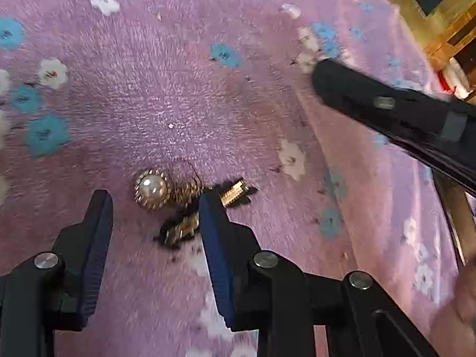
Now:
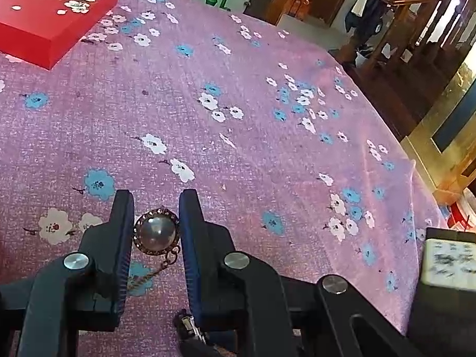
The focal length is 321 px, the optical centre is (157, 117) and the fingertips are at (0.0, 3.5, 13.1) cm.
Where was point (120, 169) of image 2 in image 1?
[30, 12]
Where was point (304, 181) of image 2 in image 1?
[262, 10]
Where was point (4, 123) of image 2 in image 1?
out of view
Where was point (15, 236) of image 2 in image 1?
out of view
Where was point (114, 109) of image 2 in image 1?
out of view
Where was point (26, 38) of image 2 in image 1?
out of view
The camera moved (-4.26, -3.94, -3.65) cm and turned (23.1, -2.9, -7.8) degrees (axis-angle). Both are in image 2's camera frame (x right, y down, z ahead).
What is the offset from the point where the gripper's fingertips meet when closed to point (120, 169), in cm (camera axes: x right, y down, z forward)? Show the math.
Match in image 1: (30, 12)
Lens distortion: too large to triangulate
Estimated depth: about 25.8 cm
Right of the camera = (x - centre x) * depth / focal length = (120 - 157) * 25.8 / 321 = -3.0 cm
Down from the camera = (y - centre y) * depth / focal length = (169 - 117) * 25.8 / 321 = 4.2 cm
From the fingertips = (right, down, depth) - fingertips = (-3.0, 4.2, 25.8) - (0.0, 3.5, 13.1) = (-3.0, 0.7, 12.7) cm
Would the fingertips close on that exact spot? no
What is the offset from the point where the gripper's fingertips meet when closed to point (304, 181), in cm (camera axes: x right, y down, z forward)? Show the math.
Match in image 1: (262, 10)
Lens distortion: too large to triangulate
Estimated depth: about 31.7 cm
Right of the camera: about 16.0 cm
Down from the camera: about 7.0 cm
From the fingertips = (right, down, depth) - fingertips = (16.0, 7.0, 31.7) - (0.0, 3.5, 13.1) = (16.0, 3.5, 18.6) cm
Would the fingertips close on that exact spot? no
